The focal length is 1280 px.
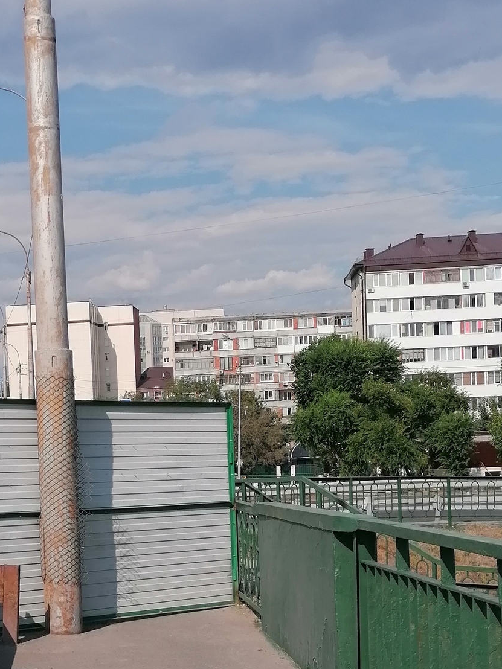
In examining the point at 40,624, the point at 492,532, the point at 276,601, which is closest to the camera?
the point at 276,601

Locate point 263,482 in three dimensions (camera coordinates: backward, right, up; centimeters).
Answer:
(-1744, 17, -202)

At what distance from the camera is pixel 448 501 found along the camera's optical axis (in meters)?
31.2

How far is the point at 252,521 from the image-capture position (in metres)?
13.3

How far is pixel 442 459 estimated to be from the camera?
81.3 m

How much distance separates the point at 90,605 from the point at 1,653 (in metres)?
2.11

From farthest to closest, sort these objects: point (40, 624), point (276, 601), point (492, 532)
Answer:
1. point (492, 532)
2. point (40, 624)
3. point (276, 601)

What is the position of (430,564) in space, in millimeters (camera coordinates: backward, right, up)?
(-6308, 879, -1134)

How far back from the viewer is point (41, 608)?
12052 millimetres

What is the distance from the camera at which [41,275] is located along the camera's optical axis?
1231 centimetres

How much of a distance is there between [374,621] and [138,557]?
6141 mm

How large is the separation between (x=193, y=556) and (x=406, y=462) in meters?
66.5

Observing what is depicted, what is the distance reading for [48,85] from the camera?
1252 centimetres

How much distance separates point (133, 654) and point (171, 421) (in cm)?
349

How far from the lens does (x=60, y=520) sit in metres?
11.8

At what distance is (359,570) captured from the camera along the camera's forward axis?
7.49m

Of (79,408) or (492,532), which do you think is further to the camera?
(492,532)

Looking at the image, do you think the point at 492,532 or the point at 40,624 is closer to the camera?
the point at 40,624

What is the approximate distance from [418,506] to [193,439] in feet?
65.7

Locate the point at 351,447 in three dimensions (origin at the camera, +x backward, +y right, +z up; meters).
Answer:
(-79.34, 6.16, -7.03)

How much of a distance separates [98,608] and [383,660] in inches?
244

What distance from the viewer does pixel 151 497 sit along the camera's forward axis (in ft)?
43.5
